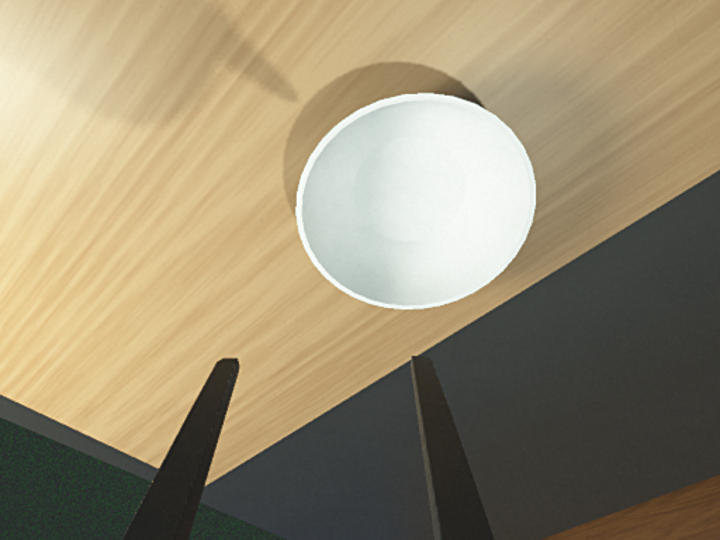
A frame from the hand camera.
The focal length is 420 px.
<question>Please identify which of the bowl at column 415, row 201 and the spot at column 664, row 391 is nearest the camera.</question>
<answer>bowl at column 415, row 201</answer>
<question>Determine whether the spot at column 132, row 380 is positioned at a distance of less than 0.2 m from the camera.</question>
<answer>no</answer>
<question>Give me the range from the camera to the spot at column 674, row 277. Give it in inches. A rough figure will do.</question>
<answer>12</answer>
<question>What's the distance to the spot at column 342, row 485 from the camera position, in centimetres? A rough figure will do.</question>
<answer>47</answer>
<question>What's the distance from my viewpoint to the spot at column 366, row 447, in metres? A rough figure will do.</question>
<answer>0.42</answer>
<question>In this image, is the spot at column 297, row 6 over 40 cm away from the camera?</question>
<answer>no</answer>
